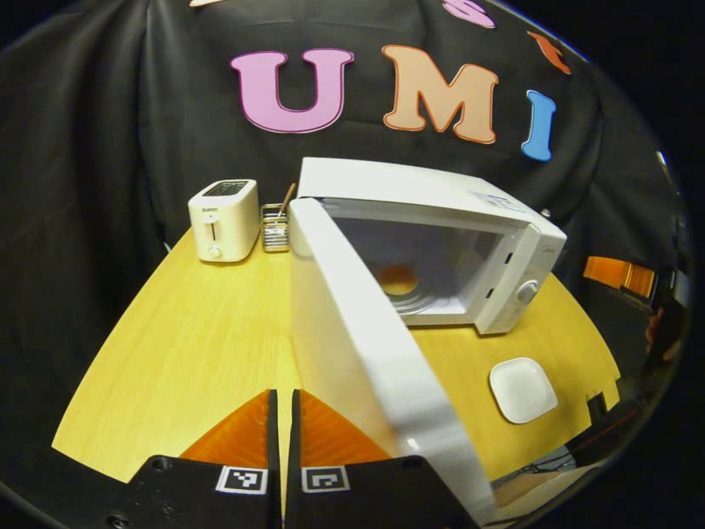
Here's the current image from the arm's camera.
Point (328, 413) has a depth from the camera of 10.9 cm.
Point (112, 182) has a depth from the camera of 46.9 cm.
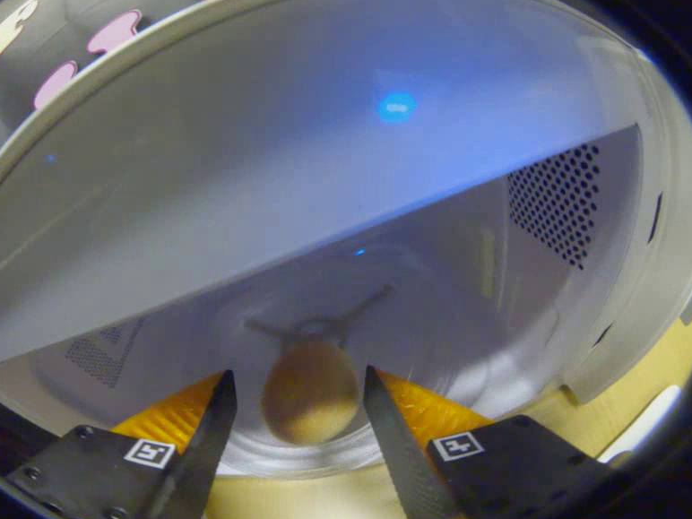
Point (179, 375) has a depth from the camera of 20.3 cm.
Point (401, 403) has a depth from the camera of 11.1 cm.
